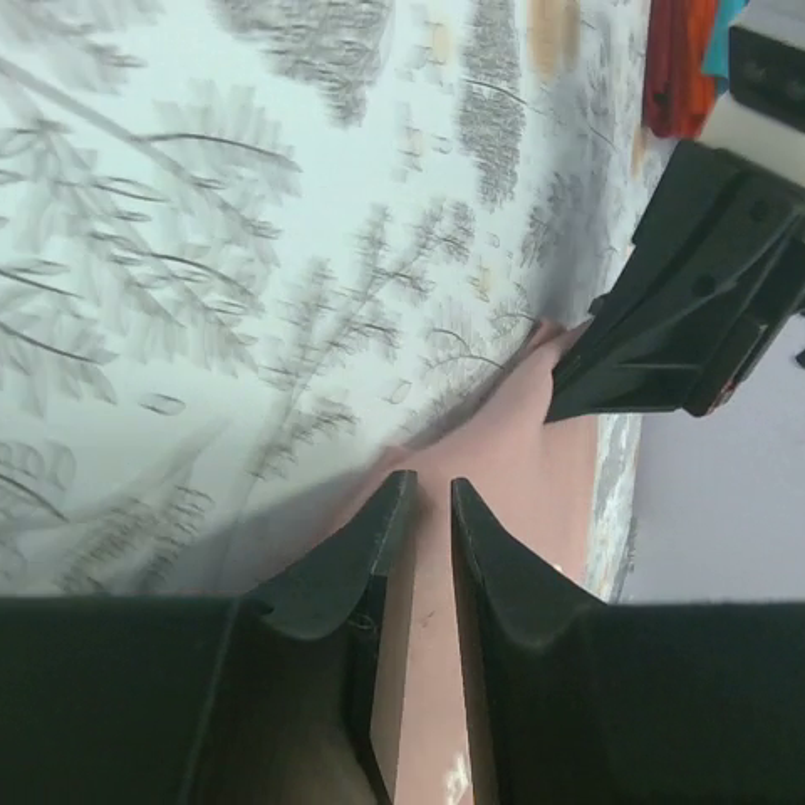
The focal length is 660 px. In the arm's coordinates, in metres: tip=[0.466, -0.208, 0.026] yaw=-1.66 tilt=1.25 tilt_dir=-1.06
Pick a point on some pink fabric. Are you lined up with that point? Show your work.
Pink fabric: at (530, 468)
Going straight down, the gripper lands at: (375, 479)
Gap right in the image ~ 0.098 m
Gap up in the image ~ -0.033 m
Image right, in the arm's axes = (cos(yaw), sin(yaw)) = (cos(-1.66), sin(-1.66)) = (-0.089, -0.996)
Image up, in the arm's axes = (-sin(yaw), cos(yaw)) = (0.996, -0.089)
Move = gap right * image right + gap up * image up = 0.098 * (-0.089, -0.996) + (-0.033) * (0.996, -0.089) = (-0.042, -0.095) m
Target = tip + move = (0.466, -0.208) + (-0.042, -0.095) = (0.424, -0.303) m
Length of the move = sqrt((-0.042)**2 + (-0.095)**2) = 0.104 m
Lined up (within 0.02 m)? 0.104 >= 0.02, so no
